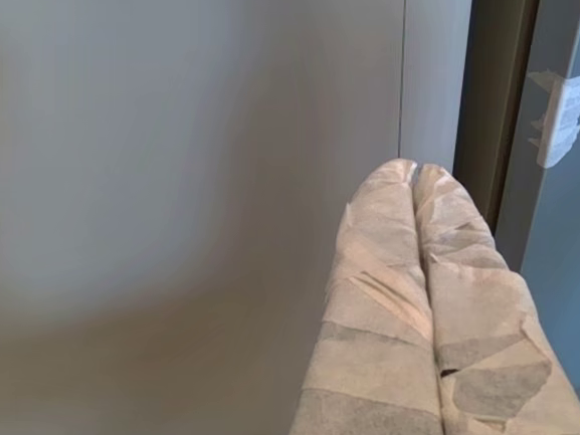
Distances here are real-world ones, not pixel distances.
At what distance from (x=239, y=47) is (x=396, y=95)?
6.22 inches

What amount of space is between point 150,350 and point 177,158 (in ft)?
0.67

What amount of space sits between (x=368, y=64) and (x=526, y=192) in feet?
0.71

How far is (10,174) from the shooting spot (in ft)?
1.40

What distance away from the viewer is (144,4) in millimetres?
397

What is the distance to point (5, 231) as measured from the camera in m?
0.45

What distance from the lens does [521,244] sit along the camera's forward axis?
64.6cm

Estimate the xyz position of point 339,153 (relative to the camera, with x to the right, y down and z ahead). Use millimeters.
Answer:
(42, -54, 550)

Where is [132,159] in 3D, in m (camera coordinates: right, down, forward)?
(-0.107, -0.040, 0.462)

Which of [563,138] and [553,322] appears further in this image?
[553,322]

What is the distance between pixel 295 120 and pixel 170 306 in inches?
7.77

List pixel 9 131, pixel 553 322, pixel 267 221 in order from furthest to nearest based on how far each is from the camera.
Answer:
pixel 553 322 > pixel 267 221 > pixel 9 131

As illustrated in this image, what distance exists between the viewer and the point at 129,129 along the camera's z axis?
0.45m

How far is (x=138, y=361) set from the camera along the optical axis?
0.60 metres

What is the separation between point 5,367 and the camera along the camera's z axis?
1.732 ft

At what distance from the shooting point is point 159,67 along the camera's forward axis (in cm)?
42.7

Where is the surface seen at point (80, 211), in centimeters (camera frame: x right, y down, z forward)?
(-14.4, -0.4, 46.8)

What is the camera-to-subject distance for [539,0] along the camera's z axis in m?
0.51

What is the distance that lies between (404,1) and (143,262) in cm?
28.5

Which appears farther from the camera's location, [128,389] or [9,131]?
[128,389]

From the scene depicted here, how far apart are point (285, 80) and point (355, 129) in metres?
0.09

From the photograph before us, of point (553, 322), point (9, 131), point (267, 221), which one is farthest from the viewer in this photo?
point (553, 322)

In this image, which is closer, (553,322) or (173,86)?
(173,86)
